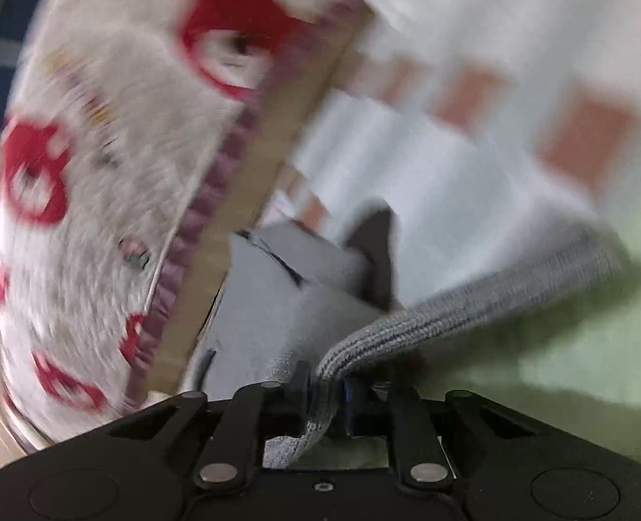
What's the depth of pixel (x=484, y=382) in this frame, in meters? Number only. 0.136
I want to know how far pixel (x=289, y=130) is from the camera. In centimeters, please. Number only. 56.5
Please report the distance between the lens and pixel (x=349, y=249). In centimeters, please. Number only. 29.1
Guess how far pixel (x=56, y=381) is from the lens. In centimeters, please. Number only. 71.4
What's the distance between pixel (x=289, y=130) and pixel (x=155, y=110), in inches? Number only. 9.0
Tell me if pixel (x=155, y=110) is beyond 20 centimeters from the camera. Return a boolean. true
